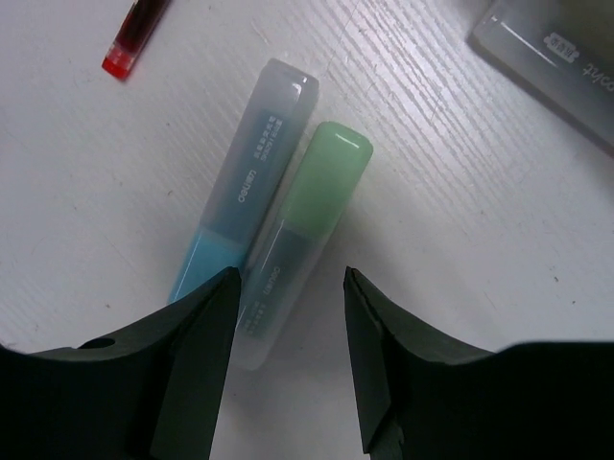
How far is the light-blue marker at pixel [240, 192] to the pale-green marker at pixel [313, 205] in mm? Leave out the unit. 31
what is distance between the spot at [233, 69] and the spot at [262, 366]
Use mm. Leave out the unit. 139
is the spot at [370, 296] behind the light-blue marker at pixel [240, 192] depth-wise
(Y/N) N
How far is the pale-green marker at pixel [313, 205] from me, looking through this camera in mm? Leave out the unit. 151
distance from camera to the spot at [233, 69] in mm? Leave out the unit. 154
Work out how far the spot at [262, 366] is from the camera's viewpoint. Use mm. Leave out the unit. 189
